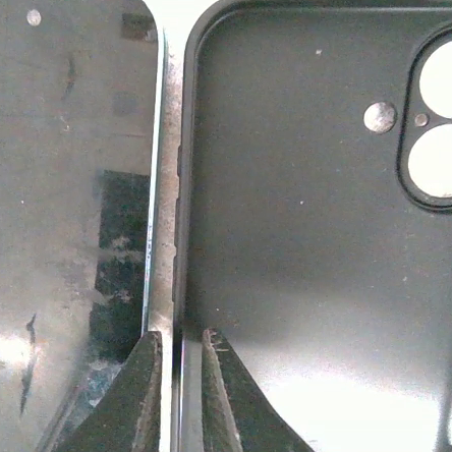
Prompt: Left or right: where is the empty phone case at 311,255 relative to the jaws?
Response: I'm going with right.

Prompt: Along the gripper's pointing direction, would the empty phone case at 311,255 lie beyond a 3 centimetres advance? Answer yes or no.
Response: No

